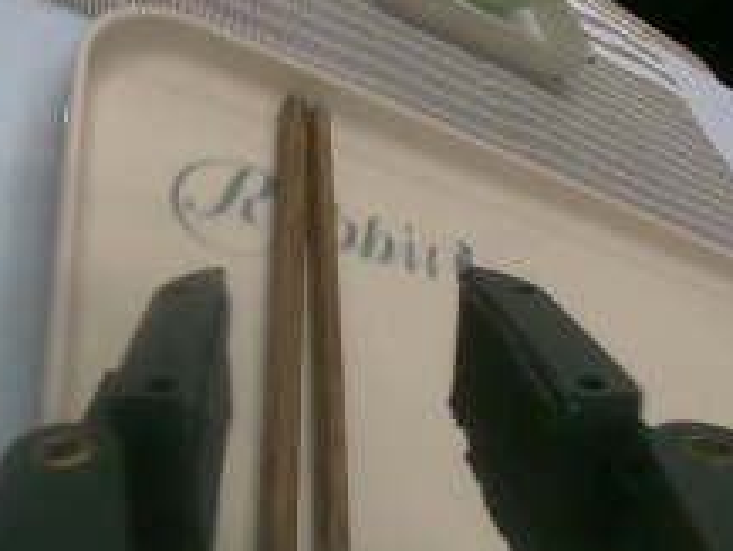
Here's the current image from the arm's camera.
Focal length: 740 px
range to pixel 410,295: 206 mm
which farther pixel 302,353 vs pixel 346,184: pixel 346,184
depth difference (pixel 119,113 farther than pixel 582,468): 98 mm
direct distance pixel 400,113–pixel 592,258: 101 mm
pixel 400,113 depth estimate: 237 mm
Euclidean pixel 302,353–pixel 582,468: 98 mm
